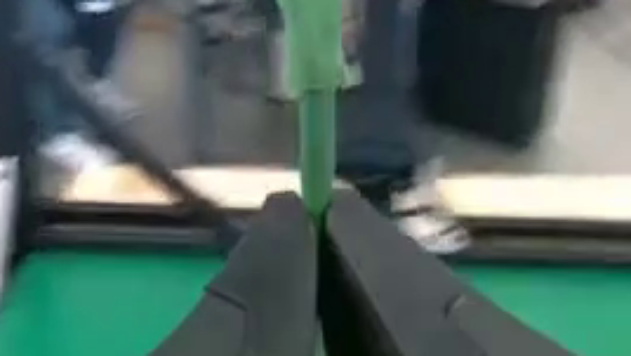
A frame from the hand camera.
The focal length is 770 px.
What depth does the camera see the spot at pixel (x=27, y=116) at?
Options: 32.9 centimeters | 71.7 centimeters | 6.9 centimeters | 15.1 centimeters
71.7 centimeters
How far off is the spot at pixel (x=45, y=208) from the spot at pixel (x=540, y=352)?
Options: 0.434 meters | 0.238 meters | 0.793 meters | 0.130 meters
0.793 meters
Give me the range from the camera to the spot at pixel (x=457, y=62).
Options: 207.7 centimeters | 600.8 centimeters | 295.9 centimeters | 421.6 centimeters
295.9 centimeters
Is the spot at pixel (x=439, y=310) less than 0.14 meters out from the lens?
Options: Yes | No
Yes
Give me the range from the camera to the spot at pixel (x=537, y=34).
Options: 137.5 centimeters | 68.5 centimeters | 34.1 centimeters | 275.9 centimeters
275.9 centimeters
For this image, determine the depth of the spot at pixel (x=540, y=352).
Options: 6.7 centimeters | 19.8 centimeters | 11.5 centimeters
6.7 centimeters
